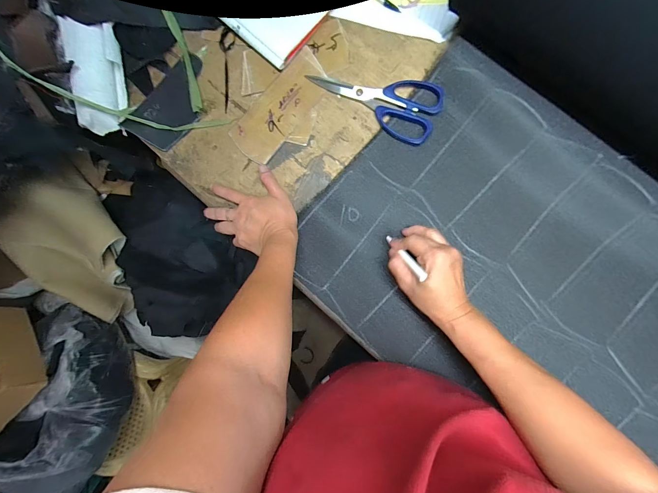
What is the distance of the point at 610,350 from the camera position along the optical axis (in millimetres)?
381

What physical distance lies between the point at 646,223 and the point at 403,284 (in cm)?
29.7

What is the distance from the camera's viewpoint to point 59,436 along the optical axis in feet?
2.029

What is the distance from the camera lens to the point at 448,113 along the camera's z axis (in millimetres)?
403

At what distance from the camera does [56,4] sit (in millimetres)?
421

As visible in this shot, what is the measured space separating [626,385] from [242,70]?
64.8 cm

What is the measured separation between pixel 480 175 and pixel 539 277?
0.496ft

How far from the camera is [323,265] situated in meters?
0.420

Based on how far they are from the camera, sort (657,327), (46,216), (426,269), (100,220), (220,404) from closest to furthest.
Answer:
(220,404) < (426,269) < (657,327) < (46,216) < (100,220)

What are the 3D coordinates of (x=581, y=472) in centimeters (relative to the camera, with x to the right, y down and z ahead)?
(20.3, 18.2, 25.0)

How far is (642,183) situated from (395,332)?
337mm

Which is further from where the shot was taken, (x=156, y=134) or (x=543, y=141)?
(x=156, y=134)

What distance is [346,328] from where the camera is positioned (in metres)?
0.421

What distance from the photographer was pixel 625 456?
243 mm

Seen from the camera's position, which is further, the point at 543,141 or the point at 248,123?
the point at 248,123

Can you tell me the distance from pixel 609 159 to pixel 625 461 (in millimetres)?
313

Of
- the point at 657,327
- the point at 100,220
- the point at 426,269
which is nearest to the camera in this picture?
the point at 426,269

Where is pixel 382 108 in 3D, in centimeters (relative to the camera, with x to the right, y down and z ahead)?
(7.2, -18.7, 41.2)

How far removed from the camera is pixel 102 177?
2.423 ft

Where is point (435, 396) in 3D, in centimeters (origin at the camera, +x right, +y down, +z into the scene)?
(10.8, 15.3, 31.4)

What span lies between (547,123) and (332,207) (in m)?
0.279

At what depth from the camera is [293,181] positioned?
17.03 inches

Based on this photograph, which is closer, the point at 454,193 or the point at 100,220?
the point at 454,193
